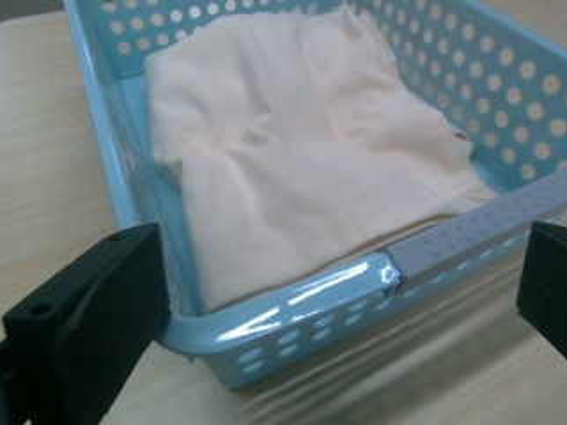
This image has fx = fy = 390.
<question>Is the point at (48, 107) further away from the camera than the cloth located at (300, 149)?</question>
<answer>yes</answer>
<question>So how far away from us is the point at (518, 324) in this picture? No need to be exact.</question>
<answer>~0.18 m</answer>
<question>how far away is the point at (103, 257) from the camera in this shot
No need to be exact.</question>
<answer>~0.07 m</answer>
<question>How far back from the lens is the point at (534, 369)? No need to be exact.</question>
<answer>~0.17 m</answer>
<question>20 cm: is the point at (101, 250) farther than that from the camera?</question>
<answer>no</answer>
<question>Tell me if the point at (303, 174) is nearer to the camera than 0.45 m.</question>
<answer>yes</answer>
